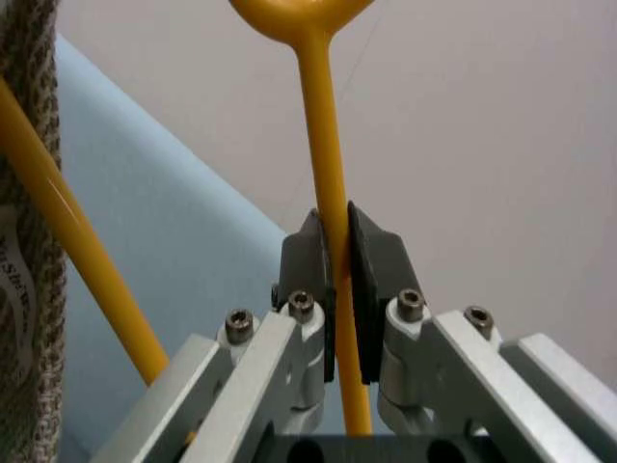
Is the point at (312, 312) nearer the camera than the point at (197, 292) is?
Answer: yes
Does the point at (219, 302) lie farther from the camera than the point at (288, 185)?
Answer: no
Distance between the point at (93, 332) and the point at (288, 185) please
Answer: ~0.396 metres
